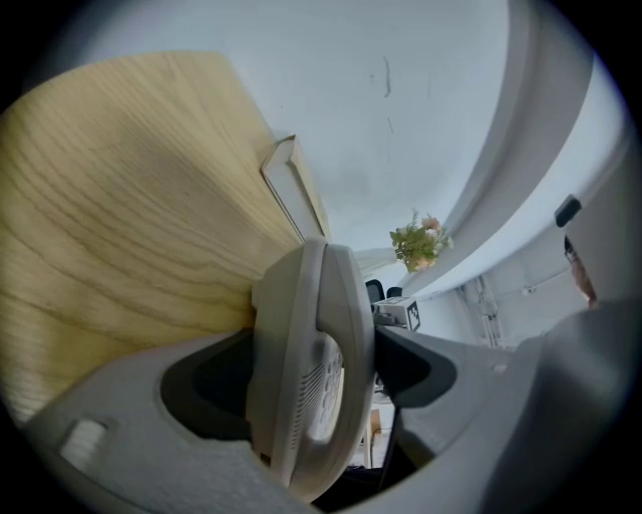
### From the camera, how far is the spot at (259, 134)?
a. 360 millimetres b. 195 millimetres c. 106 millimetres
b

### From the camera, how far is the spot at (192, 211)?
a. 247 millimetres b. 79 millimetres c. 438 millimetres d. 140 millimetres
b

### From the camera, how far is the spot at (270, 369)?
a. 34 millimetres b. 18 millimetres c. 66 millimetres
c

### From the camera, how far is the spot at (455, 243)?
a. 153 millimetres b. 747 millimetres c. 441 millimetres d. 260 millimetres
b

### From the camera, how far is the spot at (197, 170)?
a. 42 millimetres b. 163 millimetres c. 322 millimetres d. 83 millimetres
d

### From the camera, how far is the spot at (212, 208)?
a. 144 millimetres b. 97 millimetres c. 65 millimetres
b

